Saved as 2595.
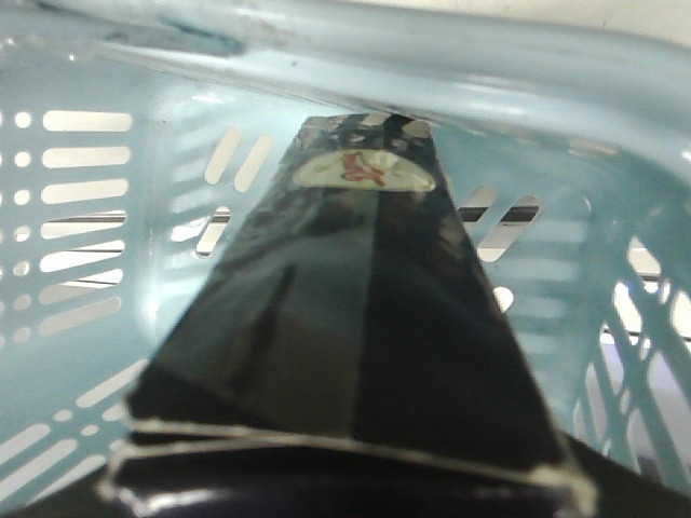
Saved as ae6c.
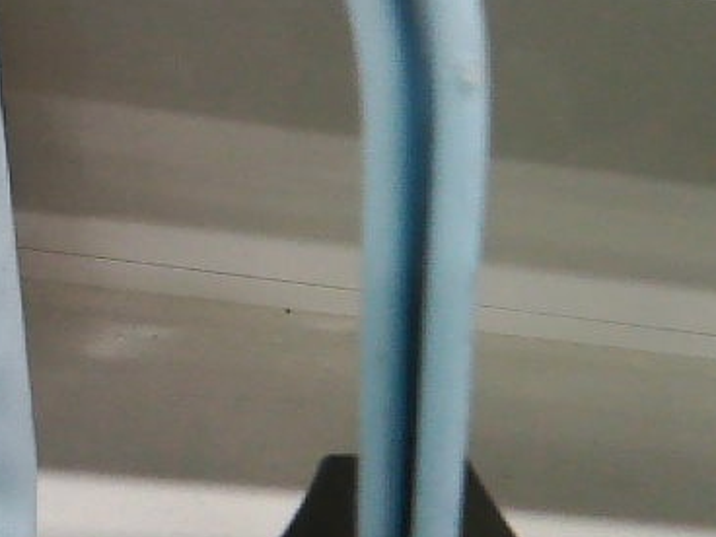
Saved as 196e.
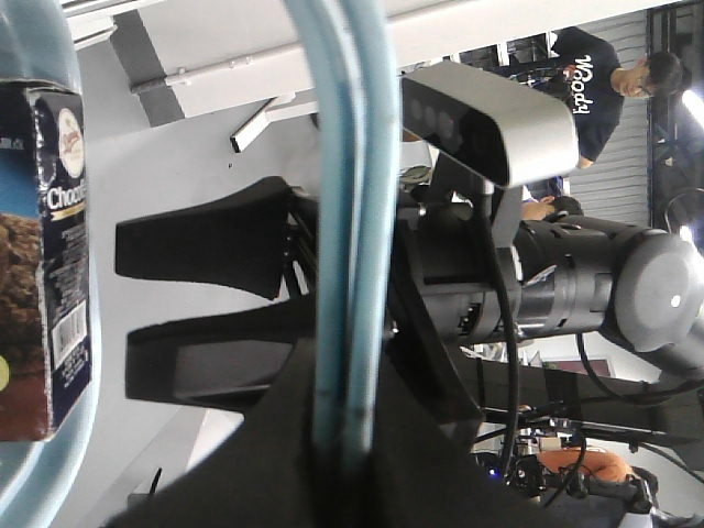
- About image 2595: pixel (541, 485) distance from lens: 6.3 centimetres
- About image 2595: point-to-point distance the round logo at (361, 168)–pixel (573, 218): 13.3 centimetres
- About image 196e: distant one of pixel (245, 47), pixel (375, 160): pixel (245, 47)
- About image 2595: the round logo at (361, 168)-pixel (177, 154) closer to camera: the round logo at (361, 168)
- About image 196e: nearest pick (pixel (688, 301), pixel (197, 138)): pixel (688, 301)
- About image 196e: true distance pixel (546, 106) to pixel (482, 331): 10.2 centimetres
